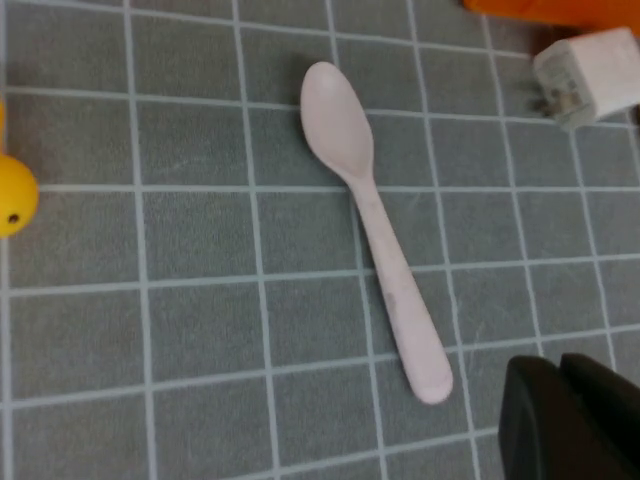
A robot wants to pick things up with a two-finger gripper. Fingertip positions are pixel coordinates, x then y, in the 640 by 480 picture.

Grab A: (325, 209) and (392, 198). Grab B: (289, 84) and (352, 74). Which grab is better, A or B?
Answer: A

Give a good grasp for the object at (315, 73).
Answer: [[340, 240], [403, 224]]

